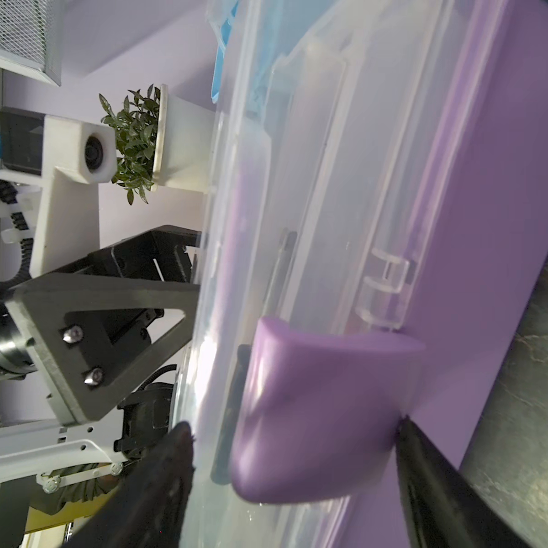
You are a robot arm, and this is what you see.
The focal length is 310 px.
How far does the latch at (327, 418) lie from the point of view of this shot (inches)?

Somewhere near 3.2 inches.

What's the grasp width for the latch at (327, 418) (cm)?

That'd be about 4.5 centimeters.

